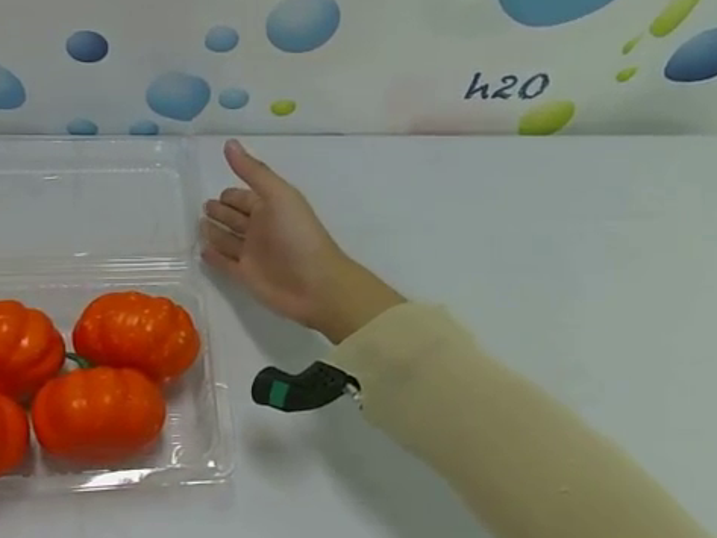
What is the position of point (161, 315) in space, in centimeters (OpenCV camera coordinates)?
(-12.6, 3.4, 45.3)

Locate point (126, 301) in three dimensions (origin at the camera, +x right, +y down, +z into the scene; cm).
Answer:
(-14.9, 2.3, 45.1)

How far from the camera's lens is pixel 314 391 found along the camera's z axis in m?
0.422

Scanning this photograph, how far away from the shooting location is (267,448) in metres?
0.503

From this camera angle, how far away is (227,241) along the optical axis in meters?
0.542

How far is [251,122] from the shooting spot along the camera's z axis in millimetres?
675

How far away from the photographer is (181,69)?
0.602 m

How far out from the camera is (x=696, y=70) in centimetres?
81.0

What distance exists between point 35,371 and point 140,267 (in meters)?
0.168

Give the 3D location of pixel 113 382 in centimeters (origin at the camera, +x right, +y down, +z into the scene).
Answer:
(-14.7, 7.6, 41.7)

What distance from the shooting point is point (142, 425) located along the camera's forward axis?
0.419m

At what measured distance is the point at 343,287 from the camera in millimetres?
452

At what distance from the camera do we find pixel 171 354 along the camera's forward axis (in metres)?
0.456
